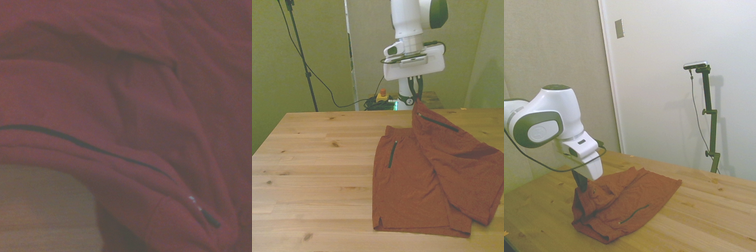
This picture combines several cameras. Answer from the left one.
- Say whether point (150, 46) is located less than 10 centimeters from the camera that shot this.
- No
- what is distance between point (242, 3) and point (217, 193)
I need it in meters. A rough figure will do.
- 0.16 meters
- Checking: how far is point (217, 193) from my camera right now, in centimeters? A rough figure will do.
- 30 centimeters
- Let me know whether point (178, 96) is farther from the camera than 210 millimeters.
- Yes
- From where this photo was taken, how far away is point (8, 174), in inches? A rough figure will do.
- 13 inches
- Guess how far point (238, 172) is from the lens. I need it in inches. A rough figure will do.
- 12 inches
